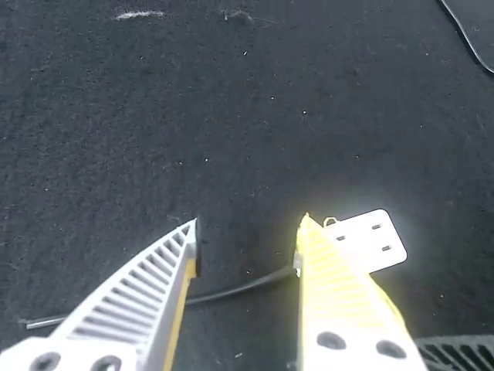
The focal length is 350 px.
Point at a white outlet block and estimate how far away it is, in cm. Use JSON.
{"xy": [367, 237], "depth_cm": 18.4}
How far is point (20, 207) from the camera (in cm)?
18.6
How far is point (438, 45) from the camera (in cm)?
28.0
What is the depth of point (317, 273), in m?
0.10
